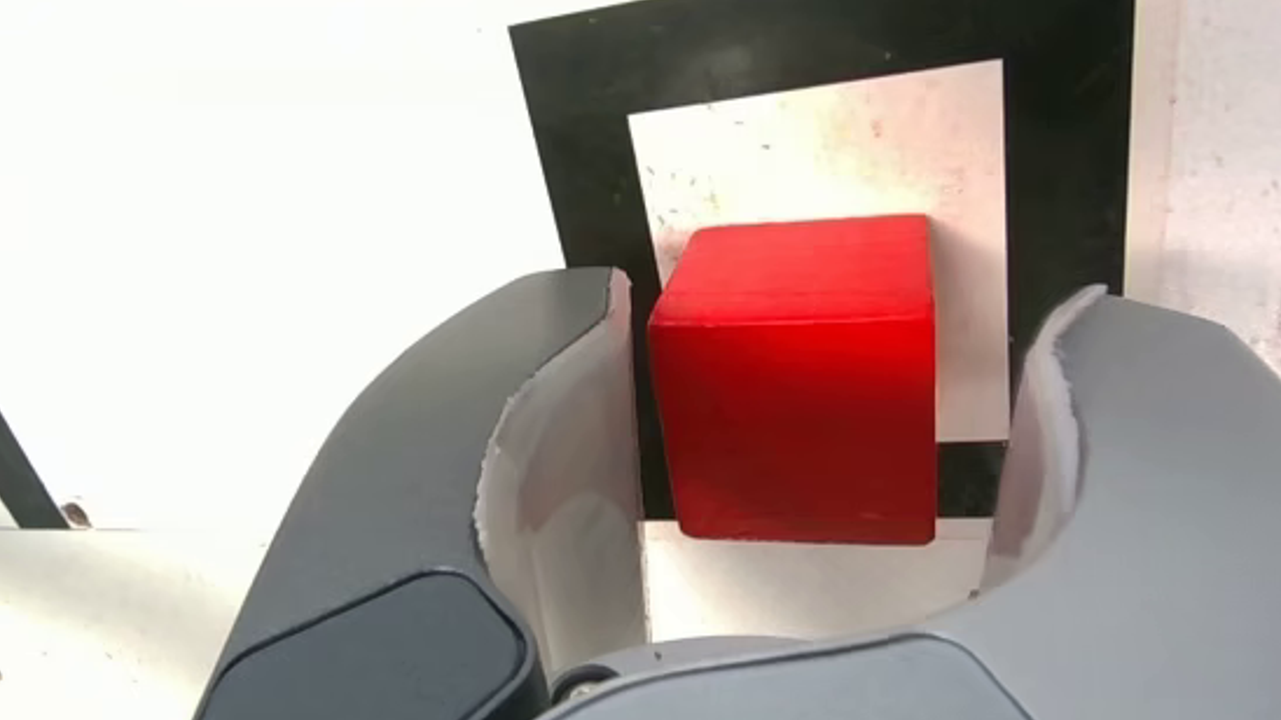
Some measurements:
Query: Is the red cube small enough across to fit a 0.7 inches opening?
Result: No.
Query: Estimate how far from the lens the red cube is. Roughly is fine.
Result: 5 inches.
